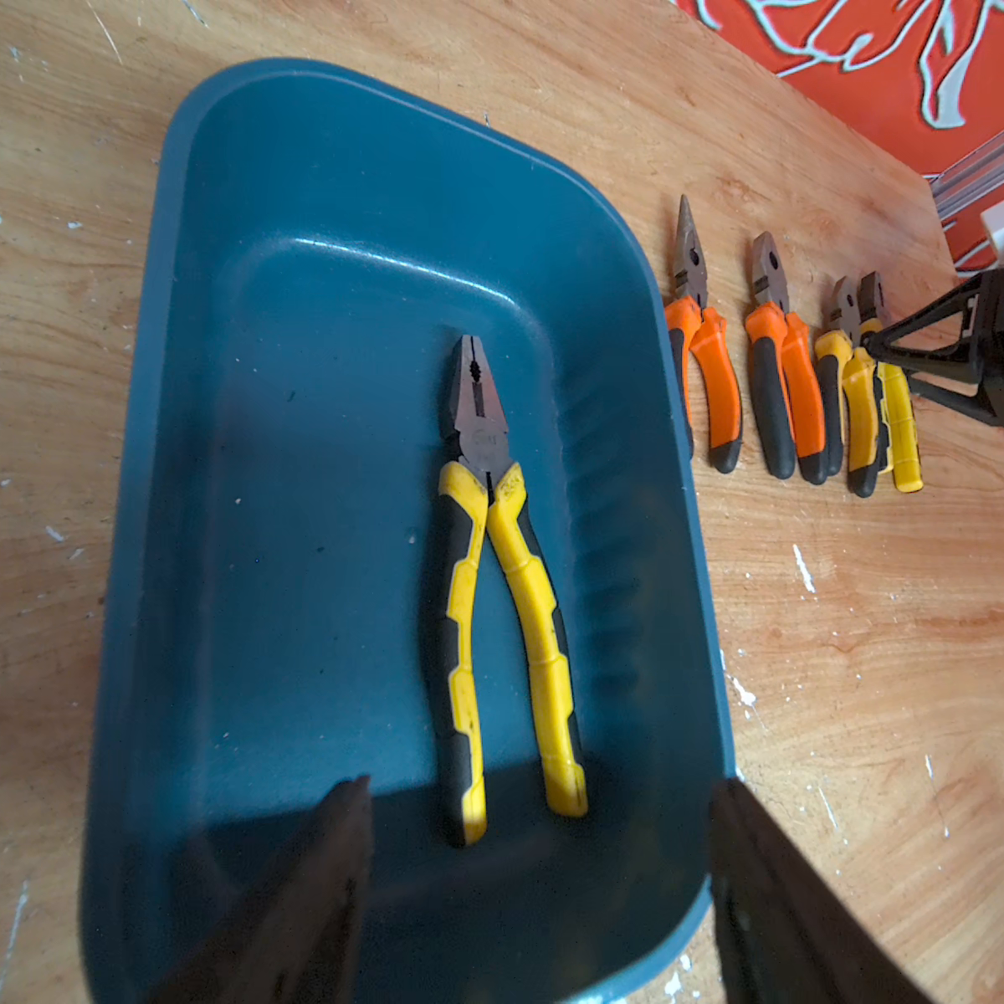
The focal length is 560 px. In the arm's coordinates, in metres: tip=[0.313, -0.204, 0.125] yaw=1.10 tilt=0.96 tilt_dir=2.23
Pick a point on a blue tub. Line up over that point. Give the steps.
Blue tub: pixel (358, 227)
Spot straight below the gripper: (357, 765)
Gap right in the picture: about -0.024 m
Gap up in the picture: about 0.180 m
Picture right, in the arm's axes = (cos(yaw), sin(yaw)) = (cos(1.10), sin(1.10)) = (0.454, 0.891)
Picture up, in the arm's axes = (-sin(yaw), cos(yaw)) = (-0.891, 0.454)
Move = gap right * picture right + gap up * picture up = -0.024 * (0.454, 0.891) + 0.180 * (-0.891, 0.454) = (-0.171, 0.060) m
Goal = tip + move = (0.313, -0.204) + (-0.171, 0.060) = (0.142, -0.144) m
Length of the move = sqrt((-0.171)^2 + 0.060^2) = 0.181 m
Lined up before the move (within 0.02 m)? 0.181 >= 0.02, so no
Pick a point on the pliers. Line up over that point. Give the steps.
Pliers: pixel (699, 329)
Spot straight below the gripper: (357, 765)
Gap right in the picture: about 0.164 m
Gap up in the picture: about 0.203 m
Picture right, in the arm's axes = (cos(yaw), sin(yaw)) = (cos(1.10), sin(1.10)) = (0.454, 0.891)
Picture up, in the arm's axes = (-sin(yaw), cos(yaw)) = (-0.891, 0.454)
Move = gap right * picture right + gap up * picture up = 0.164 * (0.454, 0.891) + 0.203 * (-0.891, 0.454) = (-0.106, 0.238) m
Goal = tip + move = (0.313, -0.204) + (-0.106, 0.238) = (0.207, 0.034) m
Length of the move = sqrt((-0.106)^2 + 0.238^2) = 0.261 m
Lined up before the move (within 0.02 m)? 0.261 >= 0.02, so no
